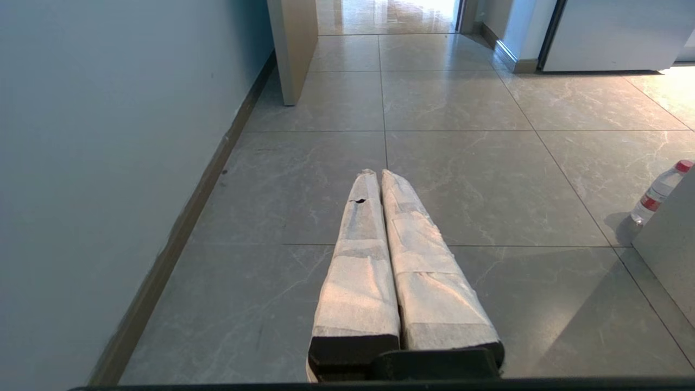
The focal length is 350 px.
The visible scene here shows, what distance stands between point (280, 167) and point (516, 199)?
80.0 centimetres

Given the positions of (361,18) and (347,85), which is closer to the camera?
(347,85)

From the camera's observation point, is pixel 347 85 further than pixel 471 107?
Yes

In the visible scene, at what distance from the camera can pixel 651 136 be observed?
1.361 metres

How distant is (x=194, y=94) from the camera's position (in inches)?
42.41

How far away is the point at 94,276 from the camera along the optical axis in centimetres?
68.7

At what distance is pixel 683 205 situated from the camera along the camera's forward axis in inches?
31.68

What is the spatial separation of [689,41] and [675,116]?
68.7 cm

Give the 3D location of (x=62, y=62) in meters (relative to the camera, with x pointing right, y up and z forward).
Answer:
(-0.483, 0.241, 0.604)

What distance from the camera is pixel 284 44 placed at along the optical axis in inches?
55.71

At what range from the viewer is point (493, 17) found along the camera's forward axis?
2.093 m

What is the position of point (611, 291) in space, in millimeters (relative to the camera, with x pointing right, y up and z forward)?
(655, -220, 859)

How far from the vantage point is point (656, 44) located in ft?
5.523

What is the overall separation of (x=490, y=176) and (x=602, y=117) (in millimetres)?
704

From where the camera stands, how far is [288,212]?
1100mm

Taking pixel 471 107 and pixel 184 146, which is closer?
pixel 184 146

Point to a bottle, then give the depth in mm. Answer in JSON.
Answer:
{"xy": [659, 190], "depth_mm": 931}

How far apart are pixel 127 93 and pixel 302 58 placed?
1.116 m
